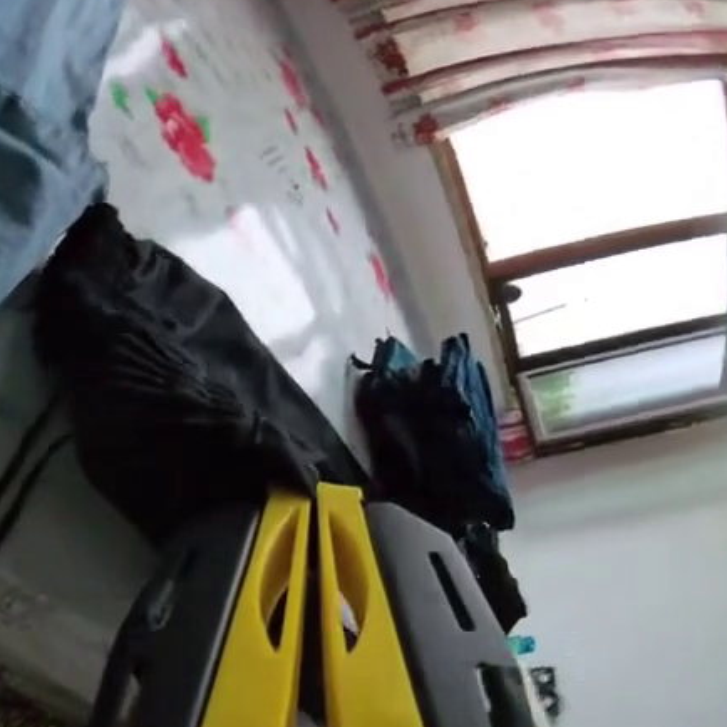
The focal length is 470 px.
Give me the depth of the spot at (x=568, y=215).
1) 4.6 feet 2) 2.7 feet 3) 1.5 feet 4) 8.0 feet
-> 4
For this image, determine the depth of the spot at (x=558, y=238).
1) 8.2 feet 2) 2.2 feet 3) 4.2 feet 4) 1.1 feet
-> 1
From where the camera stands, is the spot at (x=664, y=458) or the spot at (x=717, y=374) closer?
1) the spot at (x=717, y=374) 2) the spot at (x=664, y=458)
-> 2
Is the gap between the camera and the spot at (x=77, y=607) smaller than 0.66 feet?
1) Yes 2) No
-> 2
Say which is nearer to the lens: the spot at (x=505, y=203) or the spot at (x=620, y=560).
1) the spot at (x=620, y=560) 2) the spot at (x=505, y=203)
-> 1
